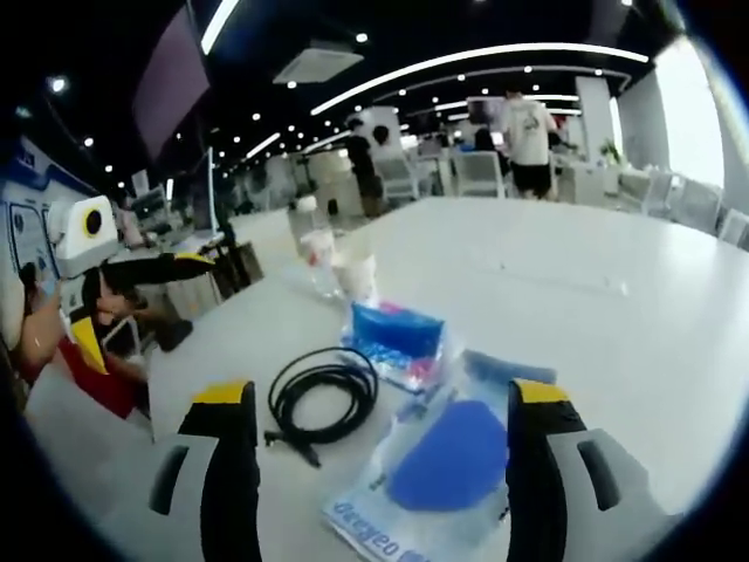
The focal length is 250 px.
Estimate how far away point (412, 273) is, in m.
0.454
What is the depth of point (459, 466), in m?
0.139
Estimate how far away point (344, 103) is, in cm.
439.9
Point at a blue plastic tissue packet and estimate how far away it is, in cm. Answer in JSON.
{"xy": [399, 338], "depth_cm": 26.8}
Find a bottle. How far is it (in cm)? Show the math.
Pixel: (313, 228)
Opposite edges: (302, 250), (334, 243)
Apparent size = sqrt((334 - 302)**2 + (250 - 243)**2) = 33 px
True size ~ 5.6 cm
Distance from the camera = focal length * true size / apparent size = 250 * 5.6 / 33 = 42.4 cm
